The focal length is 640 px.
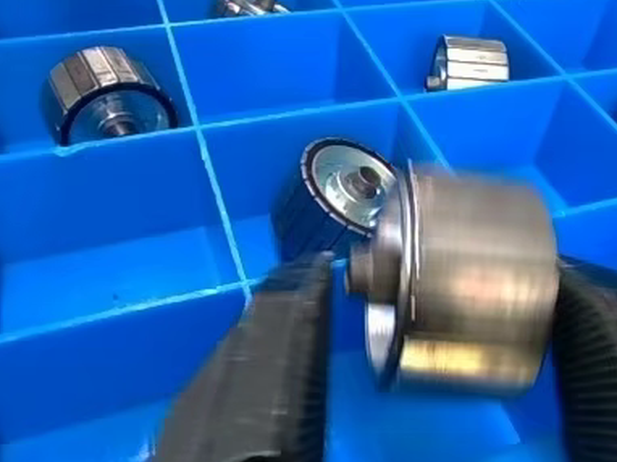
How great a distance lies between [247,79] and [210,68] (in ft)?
0.041

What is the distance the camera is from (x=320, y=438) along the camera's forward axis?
71 mm

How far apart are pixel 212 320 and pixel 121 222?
52mm

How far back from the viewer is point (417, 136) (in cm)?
16.9

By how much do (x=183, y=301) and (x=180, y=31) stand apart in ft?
0.312

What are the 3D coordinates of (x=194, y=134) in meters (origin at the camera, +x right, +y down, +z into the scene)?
(-0.028, -0.024, 0.161)

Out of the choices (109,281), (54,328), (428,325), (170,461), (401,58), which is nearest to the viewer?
(170,461)

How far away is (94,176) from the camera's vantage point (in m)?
0.160

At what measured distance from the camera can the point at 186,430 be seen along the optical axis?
64mm

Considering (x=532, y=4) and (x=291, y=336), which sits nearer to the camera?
(x=291, y=336)

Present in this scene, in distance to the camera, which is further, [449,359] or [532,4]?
[532,4]

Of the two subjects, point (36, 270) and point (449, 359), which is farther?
point (36, 270)

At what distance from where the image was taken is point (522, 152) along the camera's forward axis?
203mm

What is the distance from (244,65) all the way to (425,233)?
0.131 m

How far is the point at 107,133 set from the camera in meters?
0.181

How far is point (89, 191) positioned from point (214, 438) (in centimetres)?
11.3

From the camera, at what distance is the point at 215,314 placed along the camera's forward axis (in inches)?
5.21

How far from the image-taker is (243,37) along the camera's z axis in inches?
7.69

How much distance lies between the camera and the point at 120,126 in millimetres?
181

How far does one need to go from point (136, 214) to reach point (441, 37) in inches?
4.30

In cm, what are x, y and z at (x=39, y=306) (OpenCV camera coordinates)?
(-6.6, 1.8, 16.4)

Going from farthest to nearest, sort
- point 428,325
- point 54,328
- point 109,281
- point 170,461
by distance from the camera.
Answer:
point 109,281
point 54,328
point 428,325
point 170,461

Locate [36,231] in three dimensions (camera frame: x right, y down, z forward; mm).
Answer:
(-67, 0, 166)
